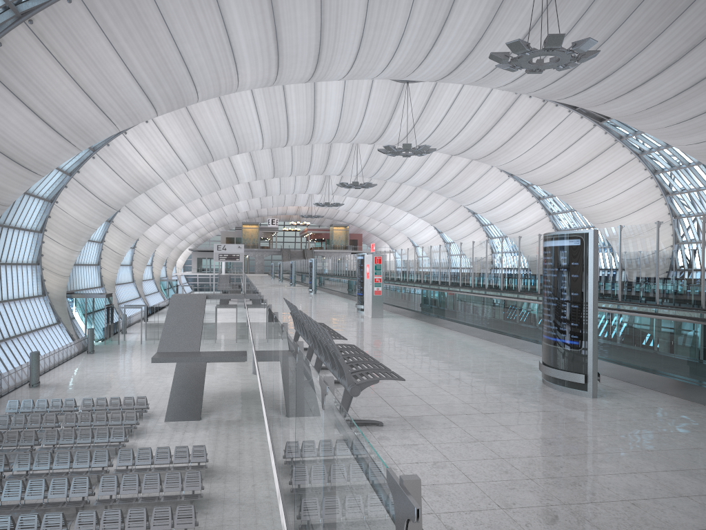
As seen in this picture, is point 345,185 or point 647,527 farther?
point 345,185

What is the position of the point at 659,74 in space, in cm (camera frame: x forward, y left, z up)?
(3082, -1545, 958)

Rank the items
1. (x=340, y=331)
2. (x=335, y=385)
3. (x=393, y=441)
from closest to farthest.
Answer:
(x=393, y=441)
(x=335, y=385)
(x=340, y=331)

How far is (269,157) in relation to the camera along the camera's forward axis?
6187 cm

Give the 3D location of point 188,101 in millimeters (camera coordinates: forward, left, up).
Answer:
(30627, 8237, 8168)

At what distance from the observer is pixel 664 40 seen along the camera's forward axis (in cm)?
2867

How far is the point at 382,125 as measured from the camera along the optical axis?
154 feet

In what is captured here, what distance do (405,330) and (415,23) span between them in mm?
18451

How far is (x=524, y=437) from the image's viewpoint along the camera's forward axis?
5.19m

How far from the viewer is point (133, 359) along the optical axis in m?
41.9

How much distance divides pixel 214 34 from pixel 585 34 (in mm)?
17001

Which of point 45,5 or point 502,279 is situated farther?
point 45,5

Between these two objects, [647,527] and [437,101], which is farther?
[437,101]

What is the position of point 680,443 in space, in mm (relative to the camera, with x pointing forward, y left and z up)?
(5067, -2711, -1477)

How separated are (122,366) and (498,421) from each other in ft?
121

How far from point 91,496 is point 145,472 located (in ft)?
5.07

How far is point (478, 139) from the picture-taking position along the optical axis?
160 ft

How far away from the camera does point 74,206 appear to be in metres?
42.6

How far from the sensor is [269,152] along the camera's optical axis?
6097cm

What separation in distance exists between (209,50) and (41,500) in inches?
730

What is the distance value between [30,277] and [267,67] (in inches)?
934

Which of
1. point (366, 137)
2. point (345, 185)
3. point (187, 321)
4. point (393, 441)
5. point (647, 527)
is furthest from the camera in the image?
point (345, 185)

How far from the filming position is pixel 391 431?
5.35 m
